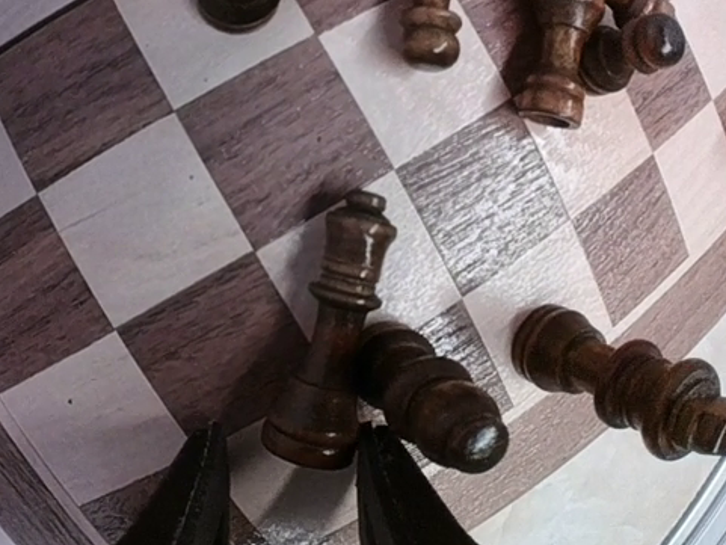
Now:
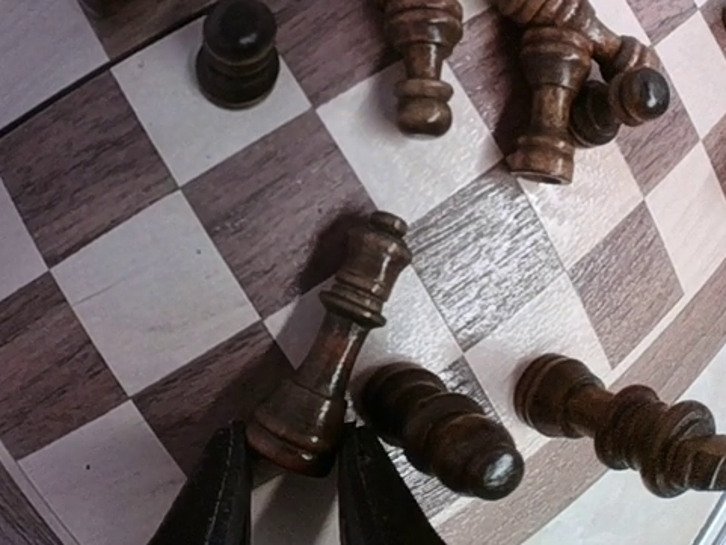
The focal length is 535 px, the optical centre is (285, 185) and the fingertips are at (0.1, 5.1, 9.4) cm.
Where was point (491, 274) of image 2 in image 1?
[493, 216]
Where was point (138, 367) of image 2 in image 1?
[124, 297]
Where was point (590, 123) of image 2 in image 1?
[602, 68]
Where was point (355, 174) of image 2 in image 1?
[356, 104]
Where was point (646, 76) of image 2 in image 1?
[662, 21]
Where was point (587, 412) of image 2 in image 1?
[587, 367]
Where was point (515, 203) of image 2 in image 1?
[521, 144]
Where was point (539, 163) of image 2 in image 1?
[548, 103]
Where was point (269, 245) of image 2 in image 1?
[265, 173]
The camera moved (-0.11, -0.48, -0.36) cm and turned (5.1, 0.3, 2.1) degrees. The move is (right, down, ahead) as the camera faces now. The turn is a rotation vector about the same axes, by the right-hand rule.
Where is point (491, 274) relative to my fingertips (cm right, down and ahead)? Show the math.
Same point in image 1: (493, 216)
Lens distortion: too large to triangulate
Estimated depth ≈ 10.6 cm
Right of the camera ≈ 4.3 cm
Down from the camera ≈ 1.9 cm
Offset = (right, down, depth) − fingertips = (4.3, 1.9, 10.6) − (0.1, 5.1, 9.4) = (4.2, -3.2, 1.2) cm
Between the fingers? no
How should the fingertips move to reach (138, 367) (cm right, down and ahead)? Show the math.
Same point in image 1: (124, 297)
Lens distortion: too large to triangulate
Estimated depth ≈ 9.7 cm
Right of the camera ≈ -2.9 cm
Down from the camera ≈ 3.5 cm
Offset = (right, down, depth) − fingertips = (-2.9, 3.5, 9.7) − (0.1, 5.1, 9.4) = (-3.0, -1.6, 0.3) cm
Between the fingers? maybe
